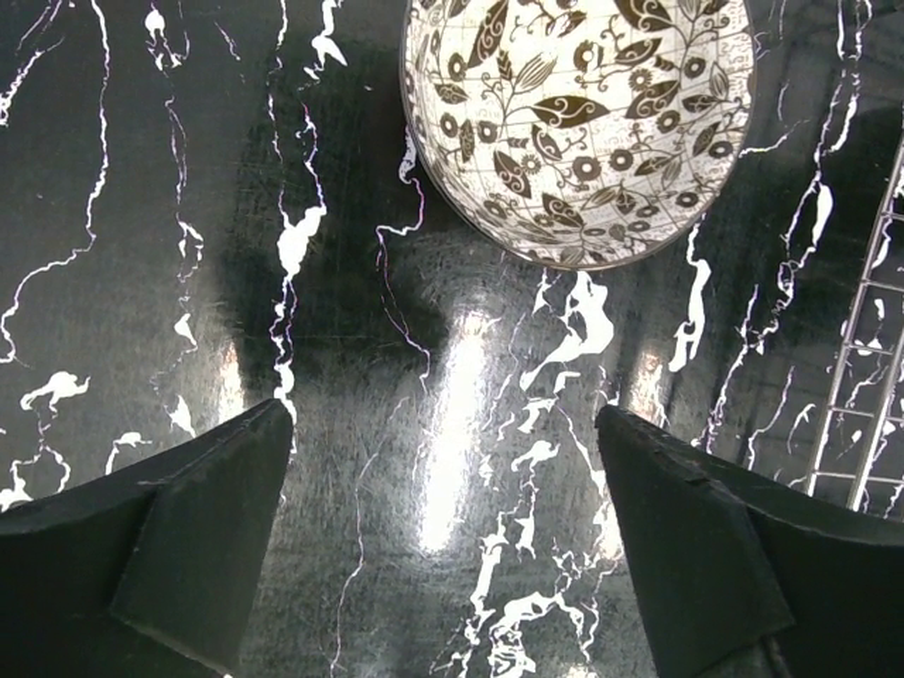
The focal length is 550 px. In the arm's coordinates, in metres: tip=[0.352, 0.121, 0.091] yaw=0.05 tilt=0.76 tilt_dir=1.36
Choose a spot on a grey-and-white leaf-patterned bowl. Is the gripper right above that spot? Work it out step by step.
Grey-and-white leaf-patterned bowl: pixel (579, 126)
Spot straight below the gripper: (404, 364)
Gap right in the picture ~ 0.067 m
Gap up in the picture ~ 0.094 m
Picture right, in the arm's axes = (cos(yaw), sin(yaw)) = (cos(0.05), sin(0.05)) = (0.999, 0.050)
Picture up, in the arm's axes = (-sin(yaw), cos(yaw)) = (-0.050, 0.999)
Move = gap right * picture right + gap up * picture up = 0.067 * (0.999, 0.050) + 0.094 * (-0.050, 0.999) = (0.062, 0.097) m
Goal = tip + move = (0.352, 0.121) + (0.062, 0.097) = (0.414, 0.218) m
Length of the move = sqrt(0.062**2 + 0.097**2) = 0.115 m
Lined up (within 0.02 m)? 0.115 >= 0.02, so no
